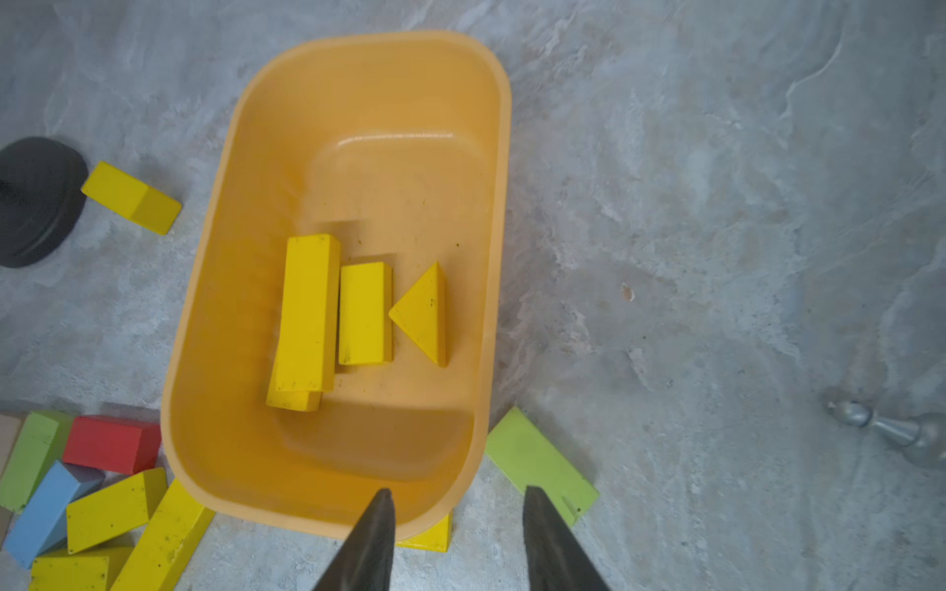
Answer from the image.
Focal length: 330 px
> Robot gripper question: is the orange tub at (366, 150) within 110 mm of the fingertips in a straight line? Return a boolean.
False
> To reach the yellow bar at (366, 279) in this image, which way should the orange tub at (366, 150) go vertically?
down
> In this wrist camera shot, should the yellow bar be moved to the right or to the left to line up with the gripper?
right
